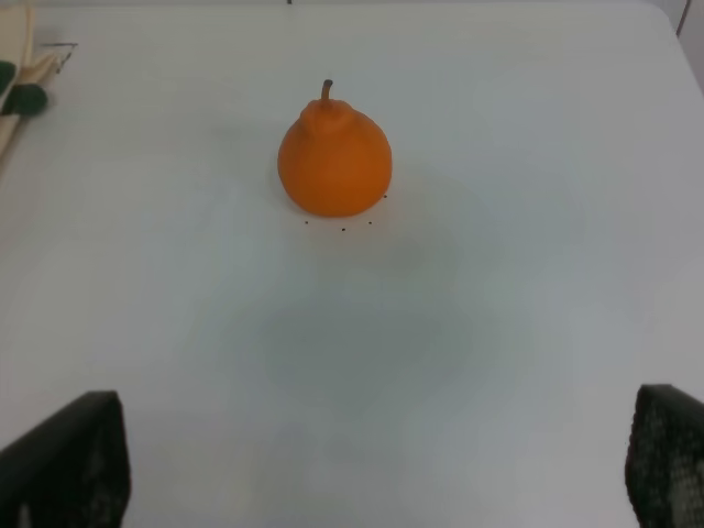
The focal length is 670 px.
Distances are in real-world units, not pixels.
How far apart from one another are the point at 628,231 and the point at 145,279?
342 millimetres

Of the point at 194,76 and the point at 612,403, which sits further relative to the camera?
the point at 194,76

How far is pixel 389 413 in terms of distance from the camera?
391 millimetres

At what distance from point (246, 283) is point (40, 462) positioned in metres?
0.37

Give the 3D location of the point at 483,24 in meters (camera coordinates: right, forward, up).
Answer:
(0.128, 0.669, 0.238)

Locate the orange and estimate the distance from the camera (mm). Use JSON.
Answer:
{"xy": [333, 158], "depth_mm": 456}

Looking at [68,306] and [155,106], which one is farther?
[155,106]

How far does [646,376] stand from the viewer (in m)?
0.41

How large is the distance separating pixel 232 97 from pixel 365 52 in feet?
0.45

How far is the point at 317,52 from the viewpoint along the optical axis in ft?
2.09

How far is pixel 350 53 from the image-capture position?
635mm

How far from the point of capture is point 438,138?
1.820 feet

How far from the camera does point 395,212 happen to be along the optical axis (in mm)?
498

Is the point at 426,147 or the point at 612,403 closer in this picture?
the point at 612,403

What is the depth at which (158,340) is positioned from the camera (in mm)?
423

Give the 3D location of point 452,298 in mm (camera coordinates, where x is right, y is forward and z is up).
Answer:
(65, 446, -22)

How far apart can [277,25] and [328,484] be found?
470 mm

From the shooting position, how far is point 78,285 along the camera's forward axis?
45.1 cm
